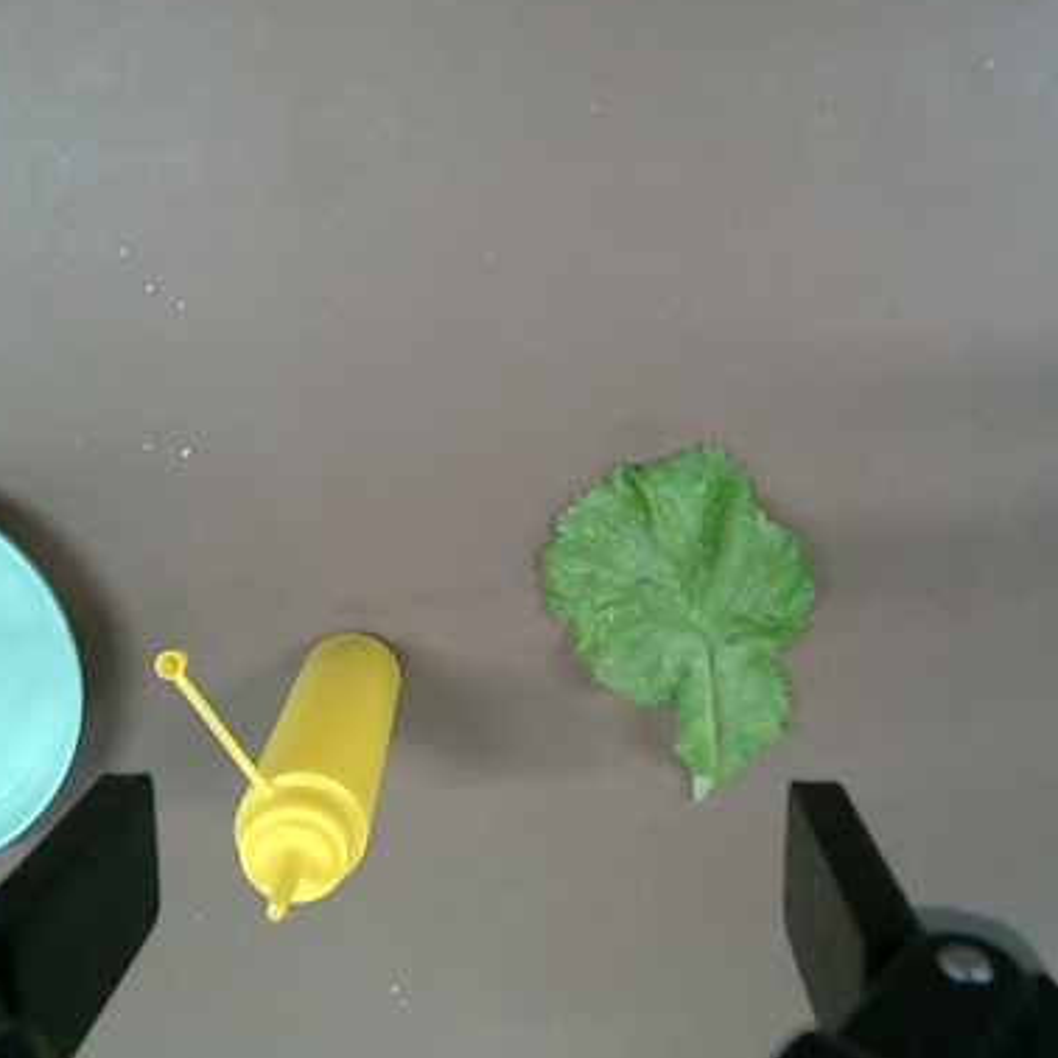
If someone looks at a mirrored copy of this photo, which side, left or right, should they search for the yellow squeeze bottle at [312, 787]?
right
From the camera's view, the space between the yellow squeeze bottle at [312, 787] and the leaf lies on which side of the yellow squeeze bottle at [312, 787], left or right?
right
